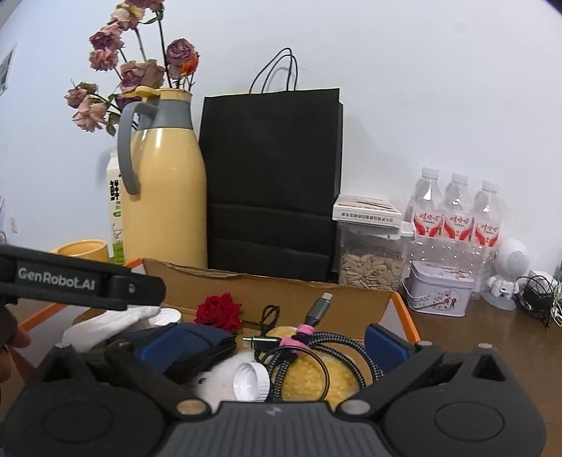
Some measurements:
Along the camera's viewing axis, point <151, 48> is 58.1 centimeters out.
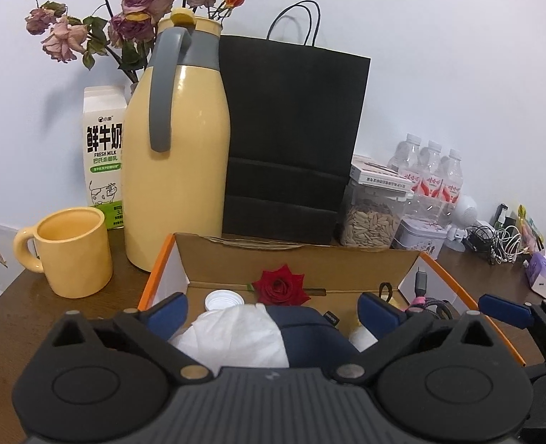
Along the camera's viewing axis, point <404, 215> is 50.4 centimeters out.
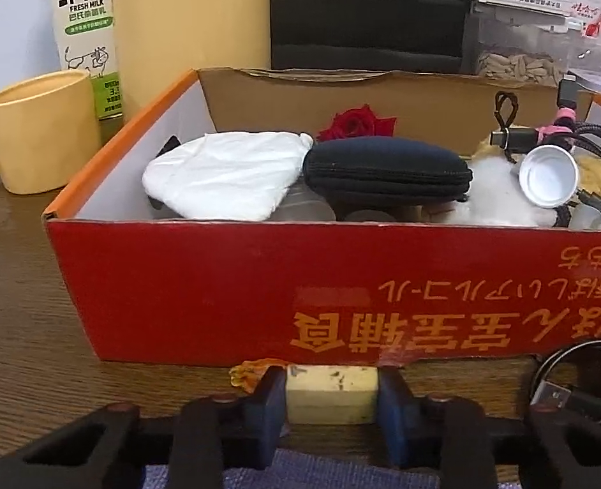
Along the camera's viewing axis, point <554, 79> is 42.8 centimeters out.
